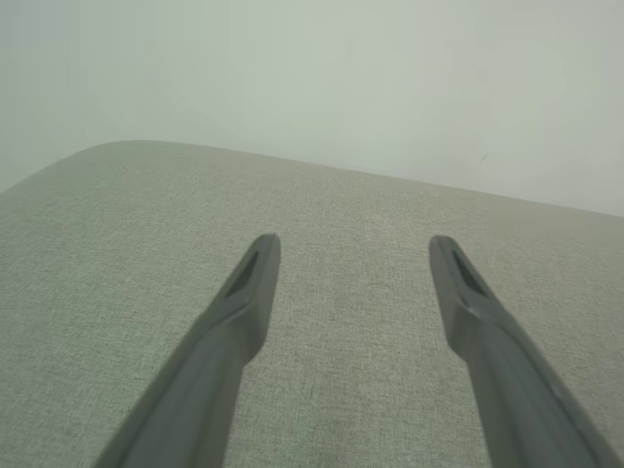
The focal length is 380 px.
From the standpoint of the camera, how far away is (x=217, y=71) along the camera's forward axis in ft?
1.99

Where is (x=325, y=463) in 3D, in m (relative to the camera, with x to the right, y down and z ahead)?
(0.007, 0.110, 0.187)

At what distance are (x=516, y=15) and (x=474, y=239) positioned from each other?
39.9 centimetres

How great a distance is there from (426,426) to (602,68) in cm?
63.6

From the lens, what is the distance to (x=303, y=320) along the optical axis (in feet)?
0.81

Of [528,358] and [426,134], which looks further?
[426,134]

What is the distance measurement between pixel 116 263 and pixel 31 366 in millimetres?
84

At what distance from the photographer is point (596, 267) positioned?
1.089 ft

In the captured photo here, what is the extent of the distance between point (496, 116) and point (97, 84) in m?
0.67

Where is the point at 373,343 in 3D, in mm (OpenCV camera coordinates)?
(39, 68, 237)

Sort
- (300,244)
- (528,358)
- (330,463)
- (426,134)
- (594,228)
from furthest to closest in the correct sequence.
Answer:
(426,134) → (594,228) → (300,244) → (330,463) → (528,358)

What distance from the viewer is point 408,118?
0.61 meters

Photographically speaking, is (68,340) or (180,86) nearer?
(68,340)

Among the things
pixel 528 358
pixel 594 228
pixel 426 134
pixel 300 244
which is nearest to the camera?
pixel 528 358

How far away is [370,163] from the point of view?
25.96 inches

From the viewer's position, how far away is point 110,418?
0.20 meters

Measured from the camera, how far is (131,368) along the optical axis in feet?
0.71

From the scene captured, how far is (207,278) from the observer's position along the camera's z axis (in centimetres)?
27.3

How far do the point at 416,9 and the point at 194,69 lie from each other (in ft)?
1.19

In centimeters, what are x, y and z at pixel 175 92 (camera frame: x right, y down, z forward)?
(-22.8, -23.8, 63.2)

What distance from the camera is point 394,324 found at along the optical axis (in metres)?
0.25

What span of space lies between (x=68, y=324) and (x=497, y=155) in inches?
25.29

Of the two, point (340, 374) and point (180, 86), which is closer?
point (340, 374)
